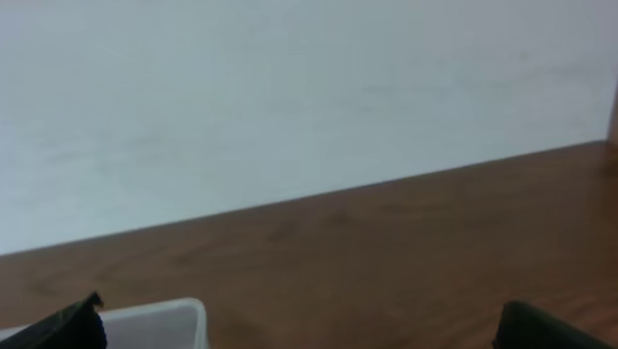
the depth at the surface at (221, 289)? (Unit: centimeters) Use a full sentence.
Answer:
The estimated depth of the surface at (221, 289) from the camera is 48.9 centimeters.
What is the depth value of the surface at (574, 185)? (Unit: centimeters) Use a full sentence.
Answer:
Seen from the camera, the surface at (574, 185) lies at a depth of 57.4 centimeters.
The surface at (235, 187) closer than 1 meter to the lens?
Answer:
Yes.
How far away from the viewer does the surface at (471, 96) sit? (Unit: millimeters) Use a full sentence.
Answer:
The estimated depth of the surface at (471, 96) from the camera is 612 millimeters.
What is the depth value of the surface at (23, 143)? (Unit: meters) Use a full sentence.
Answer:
In camera coordinates, the surface at (23, 143) has a depth of 0.564 meters.
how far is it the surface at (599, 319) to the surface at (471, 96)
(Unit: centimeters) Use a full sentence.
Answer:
The actual distance between the surface at (599, 319) and the surface at (471, 96) is close to 34.1 centimeters.
